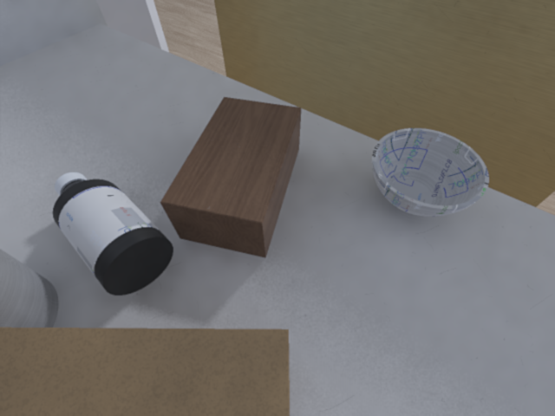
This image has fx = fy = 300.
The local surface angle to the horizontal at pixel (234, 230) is 90 degrees.
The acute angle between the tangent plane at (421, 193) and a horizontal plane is 0 degrees.
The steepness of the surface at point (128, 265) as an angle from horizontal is 90 degrees.
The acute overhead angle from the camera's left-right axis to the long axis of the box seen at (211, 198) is 76 degrees.
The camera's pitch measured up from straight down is 36 degrees.
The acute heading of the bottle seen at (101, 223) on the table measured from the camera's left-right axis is 43 degrees.
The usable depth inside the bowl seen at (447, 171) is 5 cm.
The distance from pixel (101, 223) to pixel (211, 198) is 9 cm.
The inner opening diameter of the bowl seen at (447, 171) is 10 cm.
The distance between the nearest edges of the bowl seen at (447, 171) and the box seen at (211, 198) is 8 cm.
